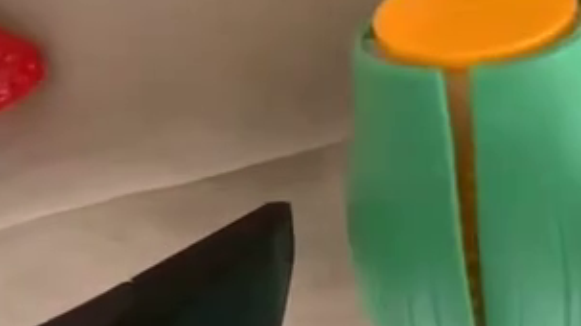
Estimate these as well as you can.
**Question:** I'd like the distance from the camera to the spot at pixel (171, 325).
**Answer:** about 7.1 cm

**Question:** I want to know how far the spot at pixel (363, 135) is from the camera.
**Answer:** about 9.1 cm

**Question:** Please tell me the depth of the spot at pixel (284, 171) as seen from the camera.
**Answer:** about 12.6 cm

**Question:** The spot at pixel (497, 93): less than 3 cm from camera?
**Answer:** no

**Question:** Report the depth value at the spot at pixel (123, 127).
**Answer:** about 12.5 cm

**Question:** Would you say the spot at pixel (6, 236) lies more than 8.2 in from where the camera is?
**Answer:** no

